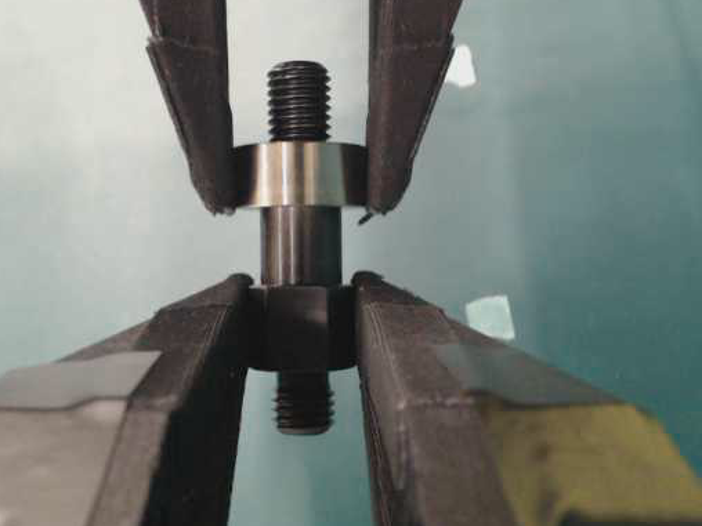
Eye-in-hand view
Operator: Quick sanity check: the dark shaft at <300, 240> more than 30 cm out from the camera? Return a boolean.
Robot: false
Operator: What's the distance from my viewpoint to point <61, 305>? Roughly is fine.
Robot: 24 cm
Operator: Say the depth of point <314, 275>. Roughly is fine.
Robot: 16 cm
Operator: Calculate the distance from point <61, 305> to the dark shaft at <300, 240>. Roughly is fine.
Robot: 10 cm
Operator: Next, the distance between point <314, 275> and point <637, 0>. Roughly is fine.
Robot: 15 cm
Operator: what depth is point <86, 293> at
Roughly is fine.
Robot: 24 cm
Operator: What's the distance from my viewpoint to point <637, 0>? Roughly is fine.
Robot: 25 cm
